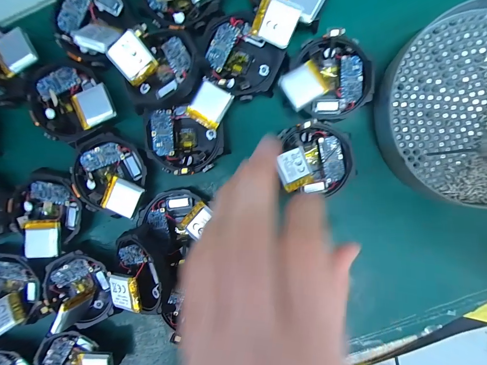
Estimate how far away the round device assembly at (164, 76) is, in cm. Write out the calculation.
Opposite edges: (130, 32), (170, 107)
Real size ≈ 4.9 cm
Size in pixels = √((170 − 130)² + (107 − 32)²) = 85 px
Focal length ≈ 230 px
Depth = focal length × real size / size in pixels = 230 × 4.9 / 85 = 13.3 cm
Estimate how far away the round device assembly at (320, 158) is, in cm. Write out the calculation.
Opposite edges: (278, 159), (353, 159)
Real size ≈ 4.6 cm
Size in pixels = 353 − 278 = 75 px
Depth = focal length × real size / size in pixels = 230 × 4.6 / 75 = 14.1 cm
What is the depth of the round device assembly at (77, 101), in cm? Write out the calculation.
Opposite edges: (46, 65), (87, 135)
Real size ≈ 5.1 cm
Size in pixels = √((87 − 46)² + (135 − 65)²) = 81 px
Depth = focal length × real size / size in pixels = 230 × 5.1 / 81 = 14.5 cm
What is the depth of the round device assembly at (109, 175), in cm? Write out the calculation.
Opposite edges: (112, 133), (112, 215)
Real size ≈ 5.1 cm
Size in pixels = 215 − 133 = 82 px
Depth = focal length × real size / size in pixels = 230 × 5.1 / 82 = 14.3 cm
